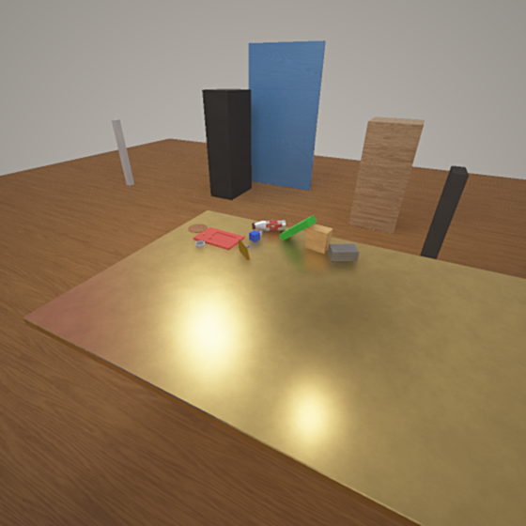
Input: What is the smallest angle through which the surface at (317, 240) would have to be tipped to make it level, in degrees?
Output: 90°
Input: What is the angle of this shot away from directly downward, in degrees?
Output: 58°
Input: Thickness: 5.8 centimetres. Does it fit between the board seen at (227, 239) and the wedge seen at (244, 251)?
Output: no
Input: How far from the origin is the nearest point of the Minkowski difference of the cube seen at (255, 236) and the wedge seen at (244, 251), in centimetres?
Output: 8.0 centimetres
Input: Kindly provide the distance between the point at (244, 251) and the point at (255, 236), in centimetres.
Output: 13.3 centimetres
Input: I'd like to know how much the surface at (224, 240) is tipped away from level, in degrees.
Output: 3°
